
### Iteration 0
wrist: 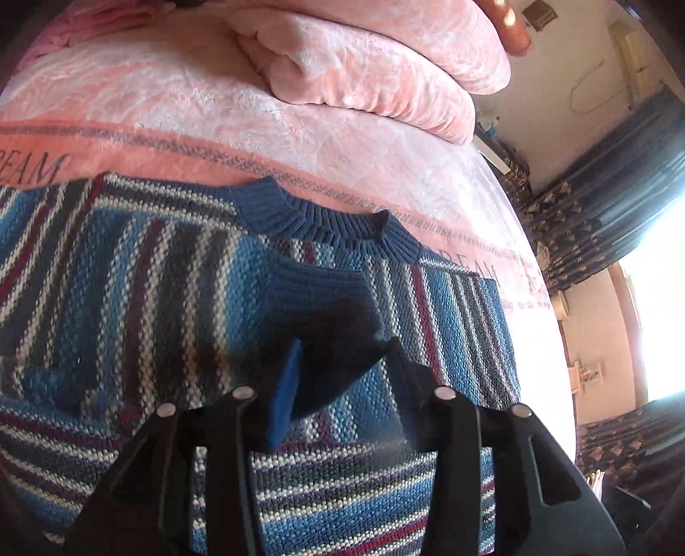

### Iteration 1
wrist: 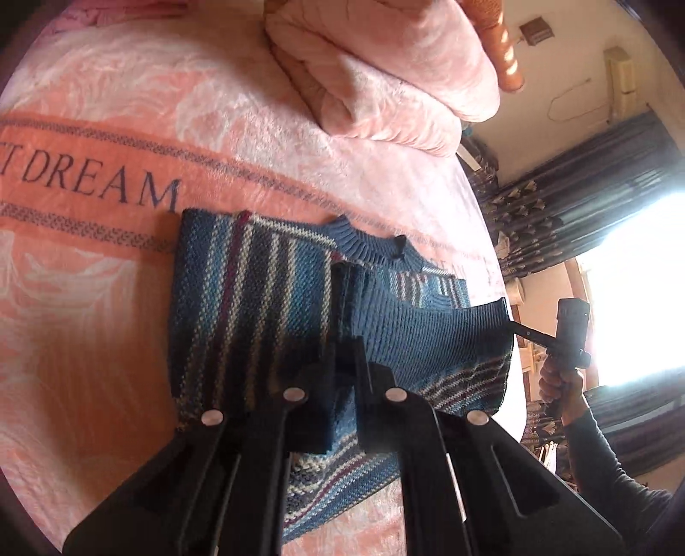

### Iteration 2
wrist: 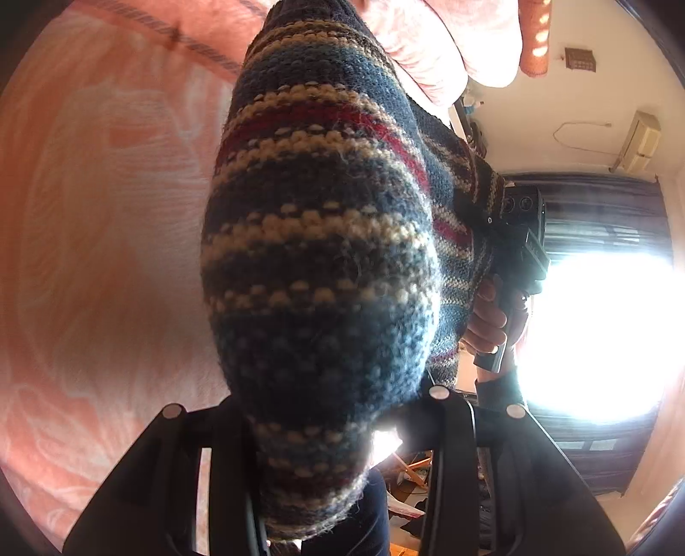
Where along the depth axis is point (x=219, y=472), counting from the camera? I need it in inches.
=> ~1.9 inches.
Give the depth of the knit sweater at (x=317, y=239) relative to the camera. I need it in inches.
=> ~2.3 inches.
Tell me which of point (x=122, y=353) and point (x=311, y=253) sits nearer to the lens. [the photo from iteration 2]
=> Point (x=311, y=253).
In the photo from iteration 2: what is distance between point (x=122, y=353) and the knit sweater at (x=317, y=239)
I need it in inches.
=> ~8.1 inches.
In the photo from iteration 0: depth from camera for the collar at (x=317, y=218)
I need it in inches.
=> ~8.9 inches.
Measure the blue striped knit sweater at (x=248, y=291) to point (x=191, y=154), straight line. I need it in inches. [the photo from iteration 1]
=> ~6.6 inches.
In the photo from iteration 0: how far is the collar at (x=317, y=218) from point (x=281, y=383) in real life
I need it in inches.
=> ~6.7 inches.
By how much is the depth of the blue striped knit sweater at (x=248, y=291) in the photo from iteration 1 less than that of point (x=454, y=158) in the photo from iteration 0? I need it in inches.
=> 13.4 inches.
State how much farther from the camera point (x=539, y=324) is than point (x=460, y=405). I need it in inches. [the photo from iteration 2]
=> ~77.4 inches.
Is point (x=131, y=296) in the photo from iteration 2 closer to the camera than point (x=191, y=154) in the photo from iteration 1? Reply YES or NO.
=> YES.
